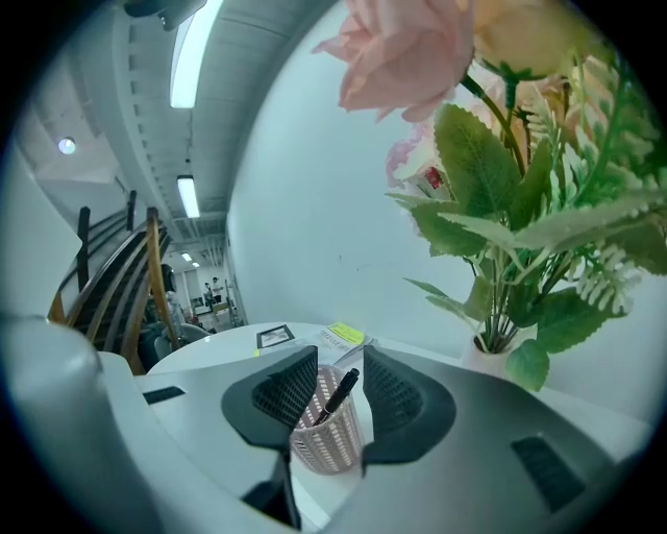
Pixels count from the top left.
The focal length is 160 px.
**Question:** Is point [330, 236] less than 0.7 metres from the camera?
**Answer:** yes

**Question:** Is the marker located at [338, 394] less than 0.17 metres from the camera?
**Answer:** yes

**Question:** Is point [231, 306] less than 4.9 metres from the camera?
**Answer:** yes

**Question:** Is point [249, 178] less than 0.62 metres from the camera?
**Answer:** no

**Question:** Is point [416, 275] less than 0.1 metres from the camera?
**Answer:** no

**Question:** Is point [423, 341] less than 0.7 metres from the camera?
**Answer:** yes

